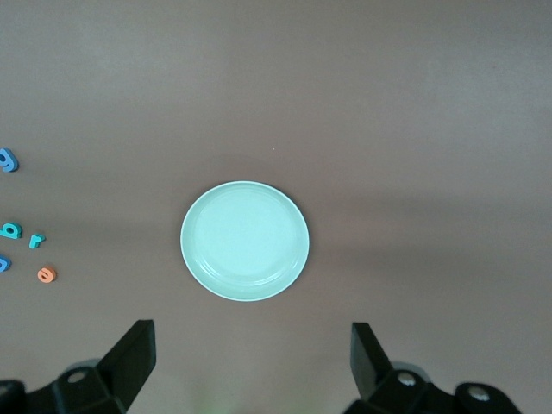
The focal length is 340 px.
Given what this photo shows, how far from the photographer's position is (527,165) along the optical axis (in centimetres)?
50.0

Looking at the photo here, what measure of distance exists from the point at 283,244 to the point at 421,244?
0.223 m

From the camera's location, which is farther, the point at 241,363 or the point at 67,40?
the point at 241,363

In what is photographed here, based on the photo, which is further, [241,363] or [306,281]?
[241,363]

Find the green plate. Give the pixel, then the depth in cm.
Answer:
[245, 241], 53.7 cm

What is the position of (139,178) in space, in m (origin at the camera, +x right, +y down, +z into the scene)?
(-0.215, -0.047, 0.515)

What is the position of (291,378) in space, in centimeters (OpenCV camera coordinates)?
(2.5, 31.4, 61.3)

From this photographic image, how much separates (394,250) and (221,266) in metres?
0.284

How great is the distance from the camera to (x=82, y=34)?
0.461m

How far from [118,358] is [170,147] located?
0.425 metres

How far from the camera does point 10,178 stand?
0.518 m

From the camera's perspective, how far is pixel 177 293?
57.0 centimetres

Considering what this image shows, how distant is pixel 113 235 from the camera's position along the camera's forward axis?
542mm

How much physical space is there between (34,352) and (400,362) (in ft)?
2.196

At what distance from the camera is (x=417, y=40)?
457mm

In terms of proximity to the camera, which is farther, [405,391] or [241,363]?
[241,363]

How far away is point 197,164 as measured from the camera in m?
0.508

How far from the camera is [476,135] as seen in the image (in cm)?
49.0
